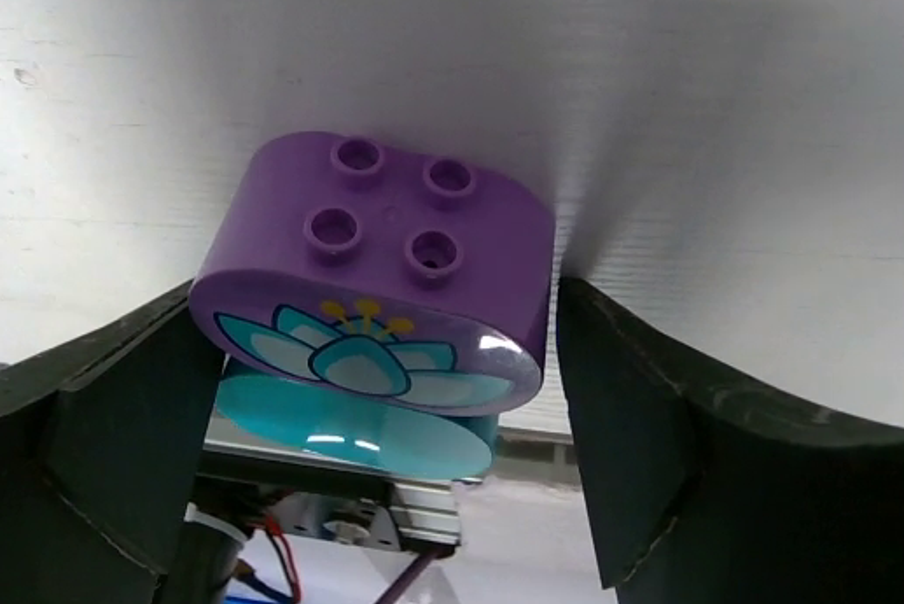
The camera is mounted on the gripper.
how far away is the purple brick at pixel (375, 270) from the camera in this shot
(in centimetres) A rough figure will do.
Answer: around 10 cm
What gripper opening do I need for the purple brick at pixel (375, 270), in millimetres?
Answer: around 55 mm
